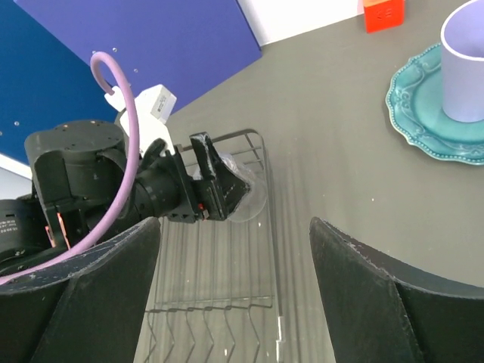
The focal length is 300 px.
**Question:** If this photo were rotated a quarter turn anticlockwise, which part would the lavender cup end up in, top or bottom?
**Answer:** top

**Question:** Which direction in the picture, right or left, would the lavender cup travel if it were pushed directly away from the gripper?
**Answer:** right

